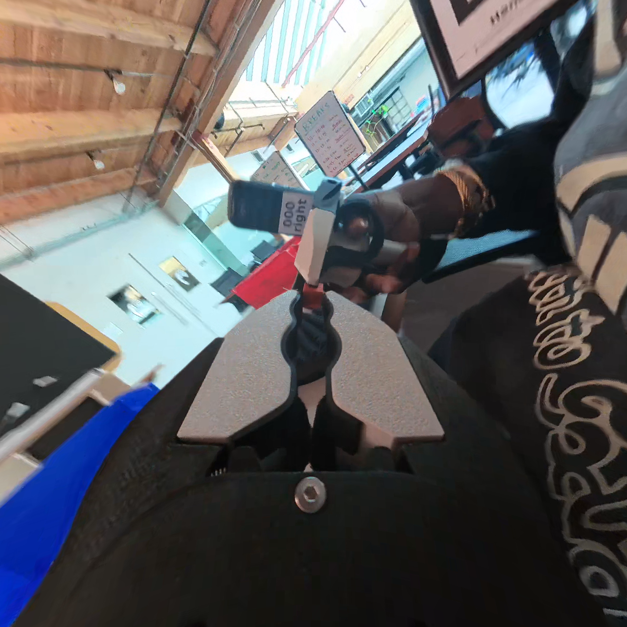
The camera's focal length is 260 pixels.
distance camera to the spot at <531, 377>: 13 centimeters
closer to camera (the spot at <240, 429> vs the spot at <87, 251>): the spot at <240, 429>
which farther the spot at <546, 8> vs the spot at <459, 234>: the spot at <546, 8>
